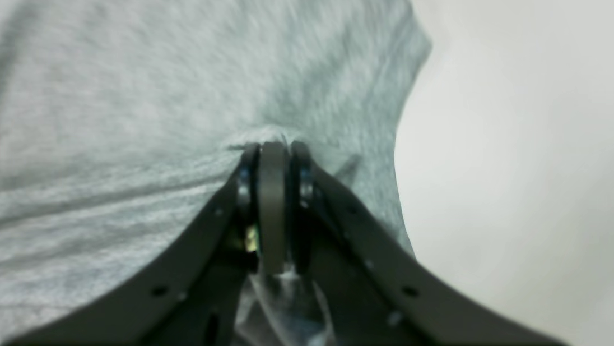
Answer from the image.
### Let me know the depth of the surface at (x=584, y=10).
The depth is 6.7 in.

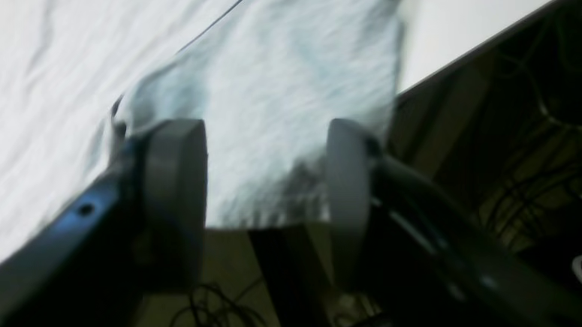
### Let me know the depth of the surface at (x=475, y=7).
The depth is 8.0 in.

